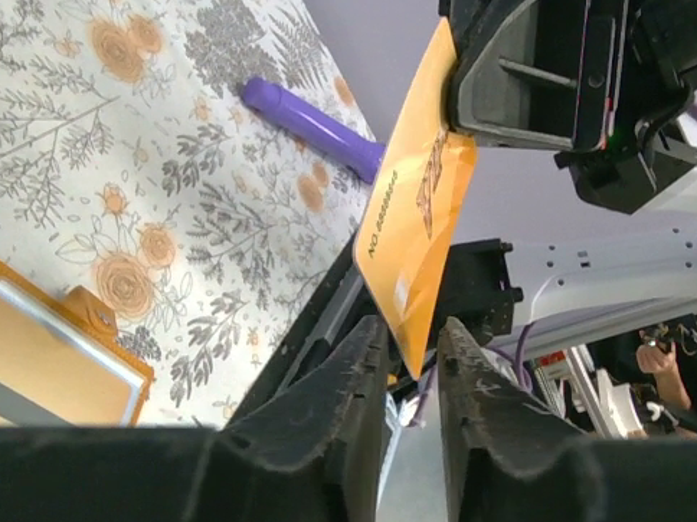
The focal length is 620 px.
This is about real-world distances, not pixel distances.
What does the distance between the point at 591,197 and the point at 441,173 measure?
0.205 metres

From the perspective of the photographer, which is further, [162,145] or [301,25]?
[301,25]

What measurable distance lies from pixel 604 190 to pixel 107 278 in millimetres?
287

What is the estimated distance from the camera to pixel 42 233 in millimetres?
340

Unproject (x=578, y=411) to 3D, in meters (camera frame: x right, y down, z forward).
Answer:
(0.547, 0.359, 1.420)

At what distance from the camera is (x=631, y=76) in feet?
1.024

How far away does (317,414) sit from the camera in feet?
0.281

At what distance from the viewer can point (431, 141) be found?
0.176 meters

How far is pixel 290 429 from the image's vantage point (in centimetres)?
8.0

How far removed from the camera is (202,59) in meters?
0.523

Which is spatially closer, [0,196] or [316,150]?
[0,196]

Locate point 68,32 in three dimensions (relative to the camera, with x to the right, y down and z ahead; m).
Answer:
(-0.173, -0.143, 0.404)

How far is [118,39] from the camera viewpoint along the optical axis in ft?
1.455

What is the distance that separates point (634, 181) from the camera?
0.334 meters

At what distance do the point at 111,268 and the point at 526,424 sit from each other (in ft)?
1.089

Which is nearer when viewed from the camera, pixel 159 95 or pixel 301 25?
pixel 159 95

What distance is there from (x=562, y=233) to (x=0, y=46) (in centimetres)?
67.9

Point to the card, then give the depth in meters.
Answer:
(418, 225), 0.177 meters
